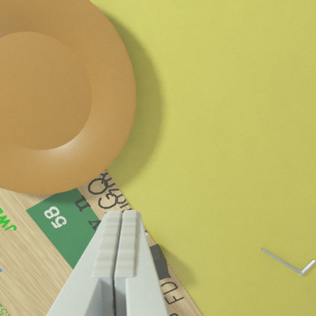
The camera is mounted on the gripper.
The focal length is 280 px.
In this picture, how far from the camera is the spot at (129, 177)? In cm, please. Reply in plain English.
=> Measured from the camera, the spot at (129, 177) is 26.3 cm away.
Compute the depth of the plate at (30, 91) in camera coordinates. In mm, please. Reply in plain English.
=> Looking through the camera, the plate at (30, 91) is about 226 mm away.
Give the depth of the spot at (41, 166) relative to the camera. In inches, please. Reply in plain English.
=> The distance from the camera to the spot at (41, 166) is 9.5 in.
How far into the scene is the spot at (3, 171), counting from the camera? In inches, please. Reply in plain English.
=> From where the picture was taken, the spot at (3, 171) is about 9.3 in away.
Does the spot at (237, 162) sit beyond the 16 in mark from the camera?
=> No
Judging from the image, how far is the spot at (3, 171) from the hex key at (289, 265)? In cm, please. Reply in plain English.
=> The straight-line distance between the spot at (3, 171) and the hex key at (289, 265) is 30.3 cm.
